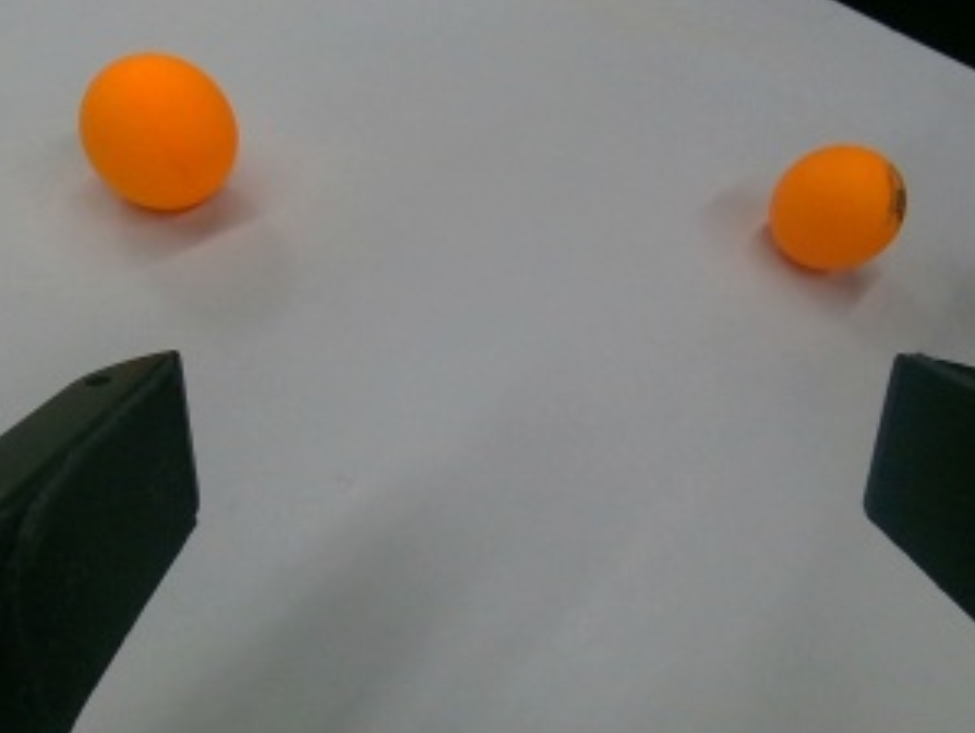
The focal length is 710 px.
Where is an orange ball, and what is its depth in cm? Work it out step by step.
Position in the image: (158, 125)
Edge pixels: (107, 182), (208, 80)
Size in pixels = √((208 - 107)² + (182 - 80)²) = 144 px
Physical size ≈ 3.8 cm
Distance = focal length · physical size / size in pixels = 710 · 3.8 / 144 = 18.7 cm
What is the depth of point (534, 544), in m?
0.164
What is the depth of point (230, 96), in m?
0.241
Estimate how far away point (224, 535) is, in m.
0.152
